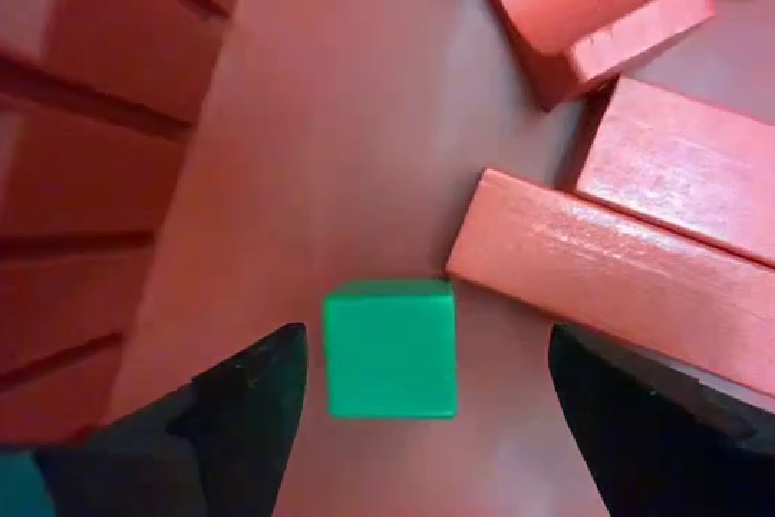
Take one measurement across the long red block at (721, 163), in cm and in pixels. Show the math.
Actual span ≈ 3.1 cm
Edges: (696, 238), (739, 114)
Apparent span = √((739 - 696)² + (238 - 114)²) = 131 px
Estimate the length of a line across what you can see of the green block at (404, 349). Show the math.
Actual span ≈ 3.0 cm
Edges: (326, 352), (453, 348)
Apparent span = √((453 - 326)² + (352 - 348)²) = 127 px
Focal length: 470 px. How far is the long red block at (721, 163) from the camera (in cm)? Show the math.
Distance = focal length · actual span / apparent span = 470 · 3.1 / 131 = 11.1 cm
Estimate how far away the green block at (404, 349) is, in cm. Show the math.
Distance = focal length · actual span / apparent span = 470 · 3.0 / 127 = 11.1 cm
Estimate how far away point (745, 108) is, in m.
0.127
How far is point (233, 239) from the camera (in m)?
0.144
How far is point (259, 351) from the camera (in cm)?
8.8
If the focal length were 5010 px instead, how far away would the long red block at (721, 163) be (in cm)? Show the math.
Distance = focal length · actual span / apparent span = 5010 · 3.1 / 131 = 118.6 cm
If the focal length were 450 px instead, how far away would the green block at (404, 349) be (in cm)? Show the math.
Distance = focal length · actual span / apparent span = 450 · 3.0 / 127 = 10.6 cm
